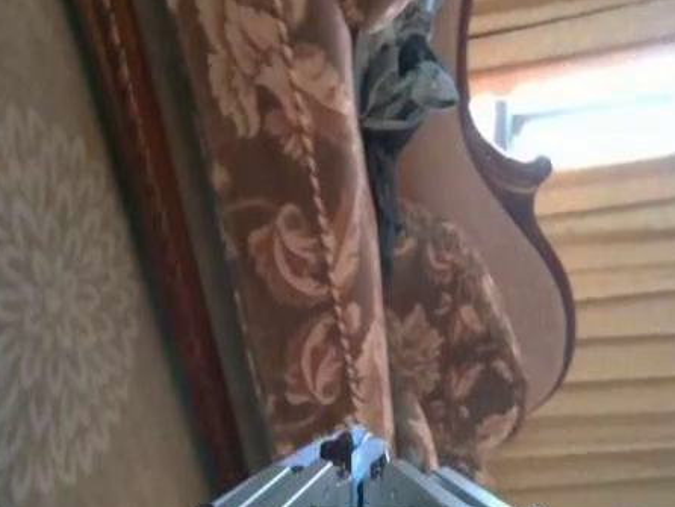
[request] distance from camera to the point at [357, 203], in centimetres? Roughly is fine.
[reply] 82 centimetres
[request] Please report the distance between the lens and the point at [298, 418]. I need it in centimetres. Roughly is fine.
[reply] 87 centimetres
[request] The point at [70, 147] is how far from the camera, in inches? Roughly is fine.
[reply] 32 inches
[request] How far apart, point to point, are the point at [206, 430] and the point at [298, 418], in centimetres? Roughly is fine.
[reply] 26 centimetres
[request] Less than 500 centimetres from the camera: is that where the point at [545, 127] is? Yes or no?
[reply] Yes
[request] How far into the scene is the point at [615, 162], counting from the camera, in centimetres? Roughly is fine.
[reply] 220 centimetres
